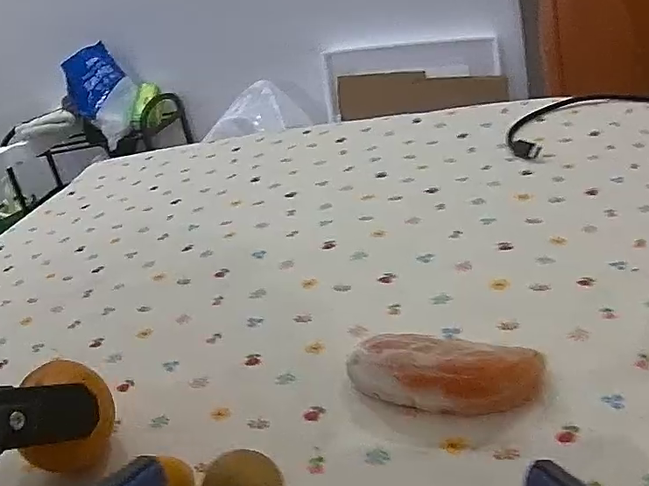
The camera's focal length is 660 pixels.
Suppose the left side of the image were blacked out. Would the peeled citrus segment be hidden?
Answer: no
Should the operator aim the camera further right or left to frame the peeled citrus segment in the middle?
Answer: right
